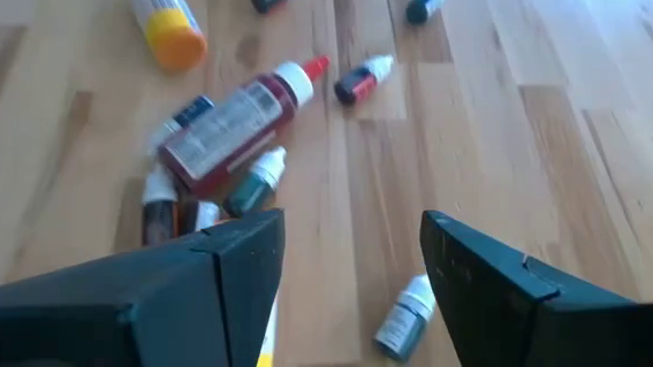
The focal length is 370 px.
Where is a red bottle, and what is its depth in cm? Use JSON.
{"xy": [225, 137], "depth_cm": 20.3}
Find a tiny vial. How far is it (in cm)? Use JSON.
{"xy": [401, 331], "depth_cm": 17.9}
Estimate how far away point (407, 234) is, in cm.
22.0
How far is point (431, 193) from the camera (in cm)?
23.3
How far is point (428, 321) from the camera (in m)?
0.20
